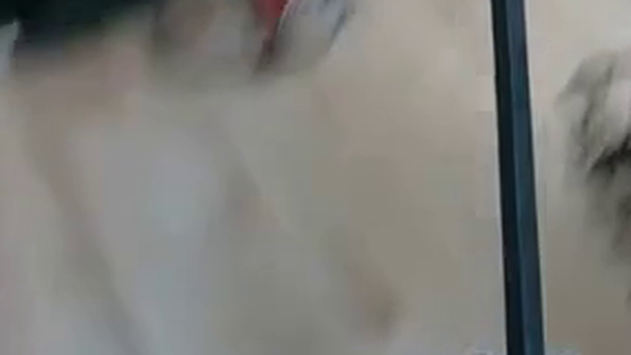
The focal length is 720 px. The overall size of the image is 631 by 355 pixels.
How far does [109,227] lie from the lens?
0.451m

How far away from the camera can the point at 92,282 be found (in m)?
0.428

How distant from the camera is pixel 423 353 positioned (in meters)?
0.374

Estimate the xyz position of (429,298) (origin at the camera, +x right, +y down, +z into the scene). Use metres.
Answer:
(0.064, 0.068, 0.394)

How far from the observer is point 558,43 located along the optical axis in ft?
1.673

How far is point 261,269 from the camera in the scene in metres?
0.420

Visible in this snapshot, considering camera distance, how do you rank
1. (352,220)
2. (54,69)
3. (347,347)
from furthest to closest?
(54,69) > (352,220) > (347,347)

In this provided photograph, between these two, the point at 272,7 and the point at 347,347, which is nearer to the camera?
the point at 347,347

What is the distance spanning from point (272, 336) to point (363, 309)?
51 millimetres

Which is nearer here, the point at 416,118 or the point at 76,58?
the point at 416,118

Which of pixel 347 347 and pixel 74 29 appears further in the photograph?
pixel 74 29

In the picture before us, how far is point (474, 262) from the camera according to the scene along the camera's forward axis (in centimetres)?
40.5

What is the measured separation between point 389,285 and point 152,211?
15.2cm

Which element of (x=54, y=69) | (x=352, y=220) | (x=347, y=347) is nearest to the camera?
(x=347, y=347)

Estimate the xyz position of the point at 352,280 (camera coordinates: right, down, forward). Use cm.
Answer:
(2.1, 5.9, 40.8)

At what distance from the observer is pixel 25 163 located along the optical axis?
1.612ft

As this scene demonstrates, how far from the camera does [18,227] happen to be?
1.506ft

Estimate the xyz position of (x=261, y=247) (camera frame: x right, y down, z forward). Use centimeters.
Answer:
(-3.0, 4.1, 43.0)

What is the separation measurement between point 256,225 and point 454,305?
5.04 inches

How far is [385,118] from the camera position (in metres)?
0.483

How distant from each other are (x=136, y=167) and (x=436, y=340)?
22.1 cm

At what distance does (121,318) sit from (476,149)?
0.233m

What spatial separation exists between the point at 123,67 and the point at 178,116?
0.064 meters
